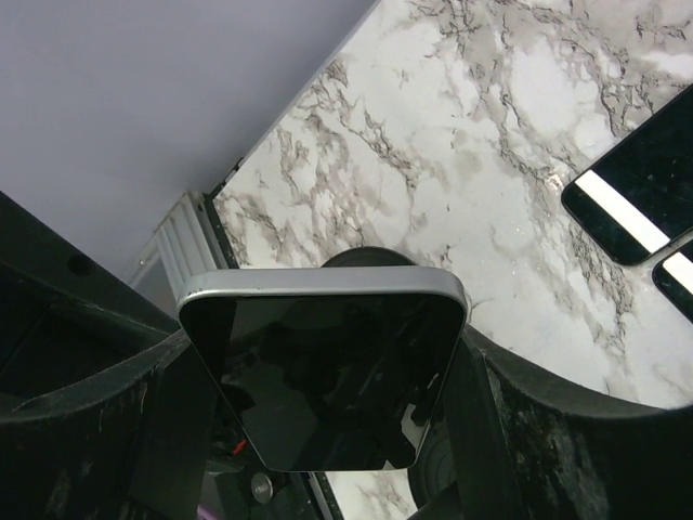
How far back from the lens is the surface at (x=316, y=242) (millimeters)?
Approximately 439 millimeters

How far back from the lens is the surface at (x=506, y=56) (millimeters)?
Approximately 342 millimeters

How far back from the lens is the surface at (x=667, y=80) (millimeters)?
Approximately 277 millimeters

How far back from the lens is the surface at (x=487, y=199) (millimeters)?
Approximately 339 millimeters

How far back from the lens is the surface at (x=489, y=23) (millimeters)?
Approximately 353 millimeters

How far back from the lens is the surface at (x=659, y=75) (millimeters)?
Approximately 279 millimeters

